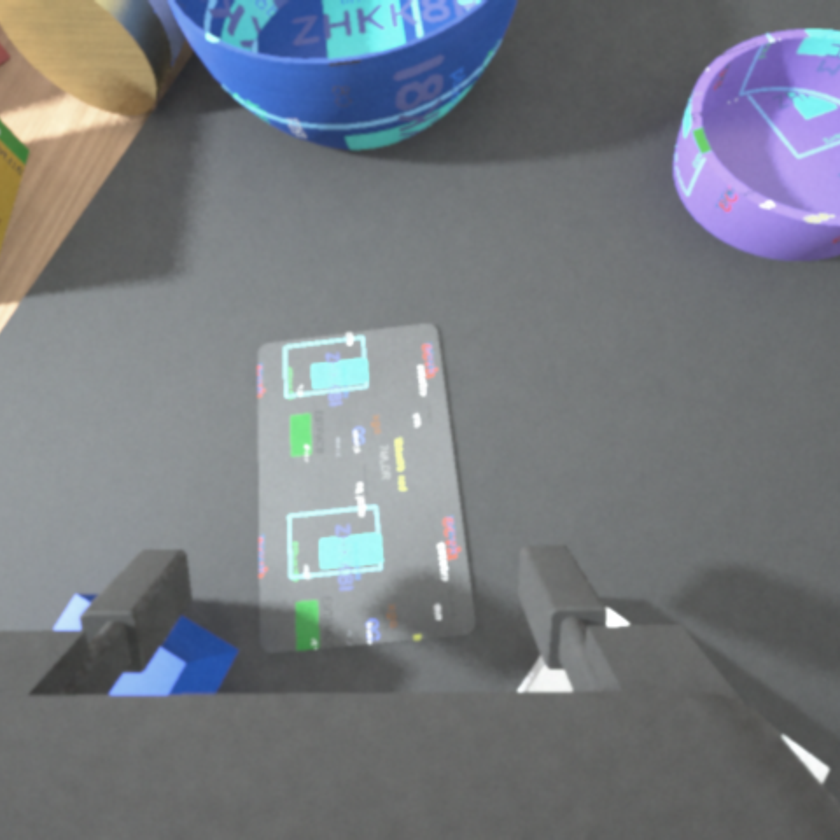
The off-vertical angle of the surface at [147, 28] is 8 deg.
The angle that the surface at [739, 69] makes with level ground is 83 deg.
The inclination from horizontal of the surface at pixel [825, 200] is 0 deg.
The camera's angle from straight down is 19 deg.
